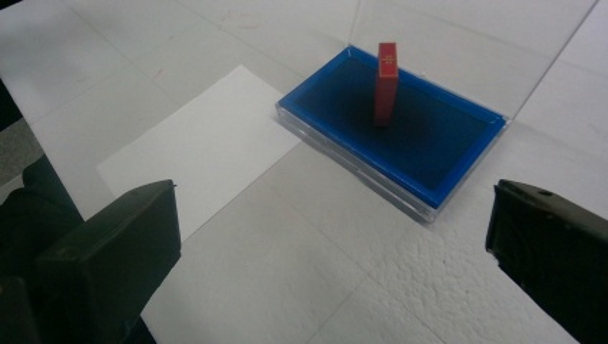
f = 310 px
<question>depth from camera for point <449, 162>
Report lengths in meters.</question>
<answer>Around 0.190 meters.</answer>
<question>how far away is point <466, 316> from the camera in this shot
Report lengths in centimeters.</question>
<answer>Around 16.0 centimeters.</answer>
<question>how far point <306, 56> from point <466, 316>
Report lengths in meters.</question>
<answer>Around 0.232 meters.</answer>
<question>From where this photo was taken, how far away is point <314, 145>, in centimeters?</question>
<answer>Around 22.7 centimeters.</answer>
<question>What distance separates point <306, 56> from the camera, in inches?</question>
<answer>Around 11.1 inches.</answer>
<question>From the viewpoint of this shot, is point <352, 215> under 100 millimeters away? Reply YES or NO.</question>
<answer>NO.</answer>
